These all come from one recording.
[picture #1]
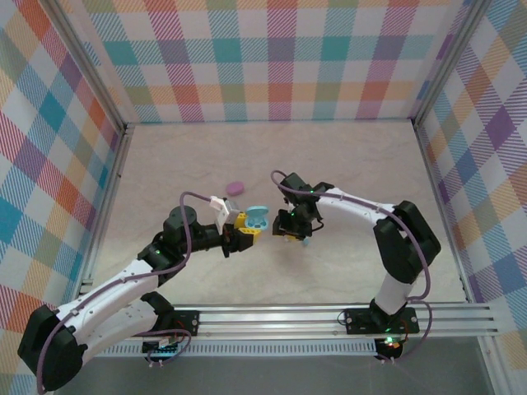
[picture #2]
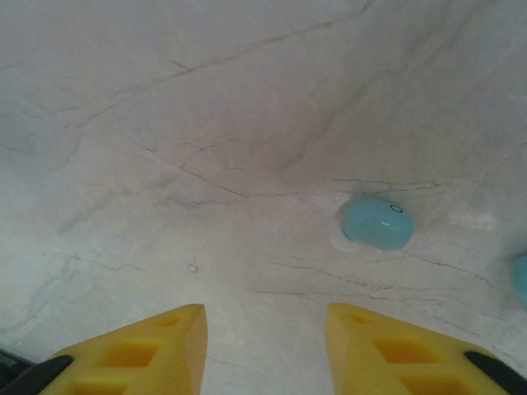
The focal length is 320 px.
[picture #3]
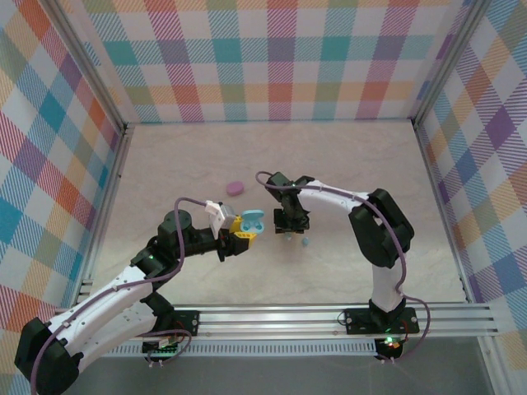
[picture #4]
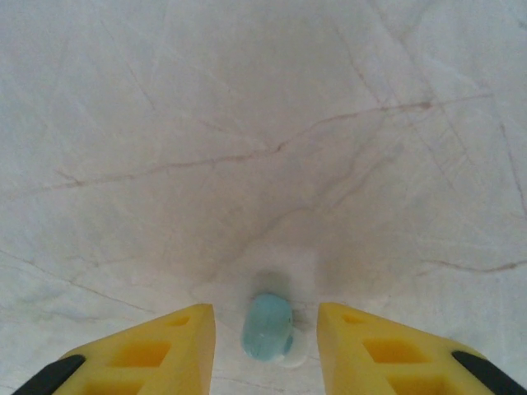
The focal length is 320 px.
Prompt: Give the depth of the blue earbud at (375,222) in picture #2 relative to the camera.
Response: Depth: 9.9 cm.

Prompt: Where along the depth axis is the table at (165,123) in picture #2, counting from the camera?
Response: It's roughly 12.8 cm from the lens.

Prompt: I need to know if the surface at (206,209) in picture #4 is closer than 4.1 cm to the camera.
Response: no

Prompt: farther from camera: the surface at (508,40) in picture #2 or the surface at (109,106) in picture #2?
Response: The surface at (109,106) in picture #2 is further.

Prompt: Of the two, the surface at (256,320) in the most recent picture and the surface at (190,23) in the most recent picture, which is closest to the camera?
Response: The surface at (190,23) in the most recent picture sits closer.

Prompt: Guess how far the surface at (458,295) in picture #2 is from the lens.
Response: Somewhere near 11.2 cm.

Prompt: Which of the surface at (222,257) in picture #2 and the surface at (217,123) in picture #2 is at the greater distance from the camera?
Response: The surface at (222,257) in picture #2 sits farther back.

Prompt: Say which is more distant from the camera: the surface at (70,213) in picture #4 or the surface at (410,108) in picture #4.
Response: The surface at (70,213) in picture #4.

